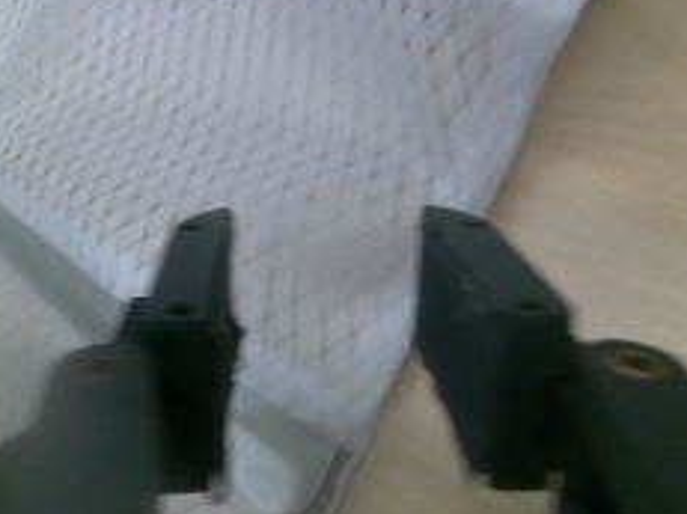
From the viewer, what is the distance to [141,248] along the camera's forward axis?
0.173 meters

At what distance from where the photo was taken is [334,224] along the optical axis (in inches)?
5.91

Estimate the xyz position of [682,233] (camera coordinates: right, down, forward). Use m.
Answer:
(0.067, -0.005, 0.136)

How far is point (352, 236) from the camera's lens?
0.147 meters

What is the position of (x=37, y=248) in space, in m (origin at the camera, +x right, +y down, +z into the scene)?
(-0.094, -0.003, 0.189)

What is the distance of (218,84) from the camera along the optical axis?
0.182 m

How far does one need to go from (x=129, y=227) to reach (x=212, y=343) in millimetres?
114

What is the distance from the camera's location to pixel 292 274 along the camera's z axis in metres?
0.149

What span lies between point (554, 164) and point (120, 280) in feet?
0.372

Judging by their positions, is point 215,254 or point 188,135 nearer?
point 215,254

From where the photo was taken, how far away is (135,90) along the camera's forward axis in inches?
7.70

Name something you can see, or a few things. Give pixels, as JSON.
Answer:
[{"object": "mesh", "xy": [236, 90]}]

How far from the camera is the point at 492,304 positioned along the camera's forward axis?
73 mm

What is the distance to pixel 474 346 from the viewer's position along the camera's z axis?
79 mm

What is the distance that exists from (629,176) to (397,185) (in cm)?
4.8

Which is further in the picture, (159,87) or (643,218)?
(159,87)

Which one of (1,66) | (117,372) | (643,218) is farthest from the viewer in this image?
(1,66)
